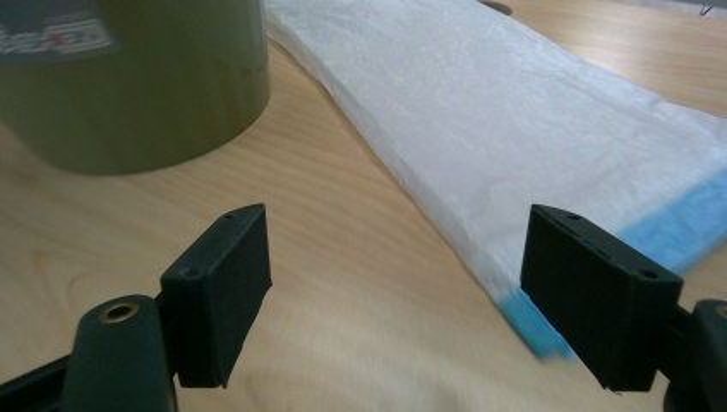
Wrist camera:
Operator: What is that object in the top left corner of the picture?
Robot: A round green container
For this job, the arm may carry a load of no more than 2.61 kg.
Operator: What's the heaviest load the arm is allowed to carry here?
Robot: 2.61 kg
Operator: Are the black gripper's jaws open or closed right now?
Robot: The jaws are open, with a gap between them.
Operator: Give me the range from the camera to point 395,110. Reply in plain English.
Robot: Close to 26.0 cm.
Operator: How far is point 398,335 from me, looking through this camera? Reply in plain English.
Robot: It's 15.2 cm away.
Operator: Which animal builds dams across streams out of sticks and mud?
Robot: The beaver
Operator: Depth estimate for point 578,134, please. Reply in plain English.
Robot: 24.2 cm, roughly.
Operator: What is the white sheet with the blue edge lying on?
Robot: It is lying on a wood-grain surface.
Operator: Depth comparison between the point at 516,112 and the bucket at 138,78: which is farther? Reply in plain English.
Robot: Looks like the point at 516,112.
